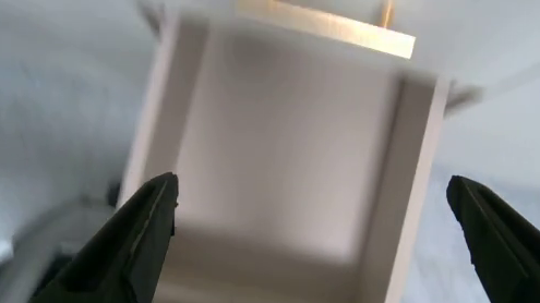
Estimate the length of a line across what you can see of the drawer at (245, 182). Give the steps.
Physical size ≈ 36.4 cm
Edge pixels: (130, 158), (418, 220)
Size in pixels = √((418 - 130)² + (220 - 158)²) = 295 px
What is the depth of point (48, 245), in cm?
69.1
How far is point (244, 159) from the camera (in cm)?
57.3
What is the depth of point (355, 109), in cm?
58.7
